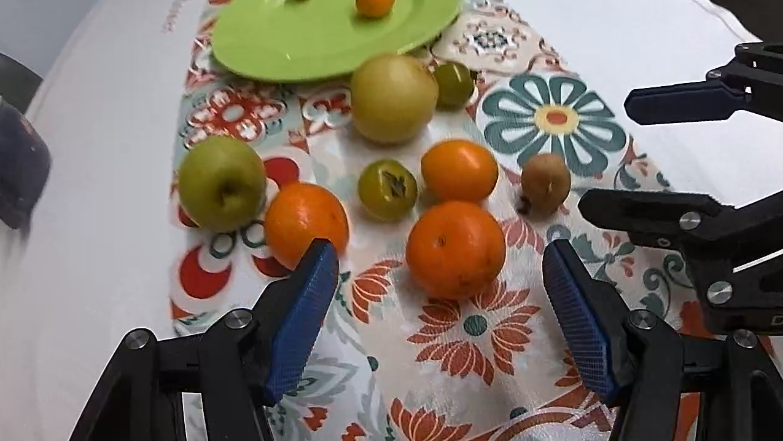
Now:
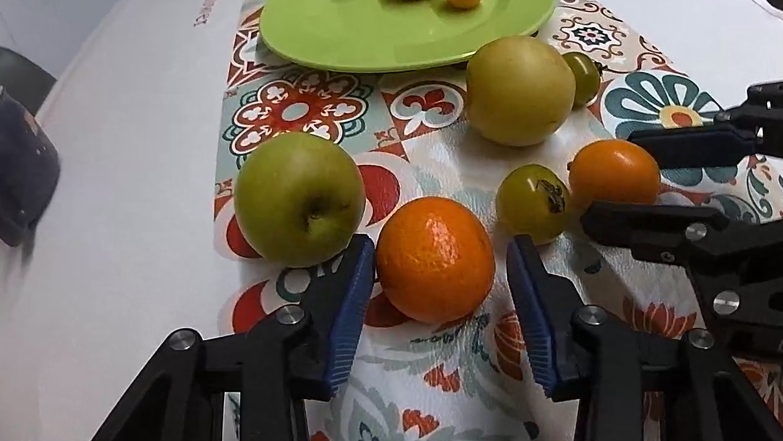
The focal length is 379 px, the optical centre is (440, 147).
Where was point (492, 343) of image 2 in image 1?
[349, 294]
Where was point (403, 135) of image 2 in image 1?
[309, 132]
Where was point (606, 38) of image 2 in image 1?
[504, 42]
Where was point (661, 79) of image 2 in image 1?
[548, 80]
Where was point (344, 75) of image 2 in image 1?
[271, 83]
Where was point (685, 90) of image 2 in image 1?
[571, 89]
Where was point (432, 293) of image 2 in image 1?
[293, 250]
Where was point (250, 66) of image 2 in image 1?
[203, 72]
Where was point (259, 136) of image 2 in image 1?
[205, 134]
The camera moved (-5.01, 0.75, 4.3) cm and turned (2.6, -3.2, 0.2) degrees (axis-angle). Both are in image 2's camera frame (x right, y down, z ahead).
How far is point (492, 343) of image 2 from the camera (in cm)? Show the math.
Same point in image 1: (349, 294)
Lens distortion: too large to triangulate
Depth ~ 11.7 cm
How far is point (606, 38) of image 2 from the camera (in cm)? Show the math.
Same point in image 1: (504, 42)
Lens distortion: too large to triangulate
Depth ~ 23.7 cm
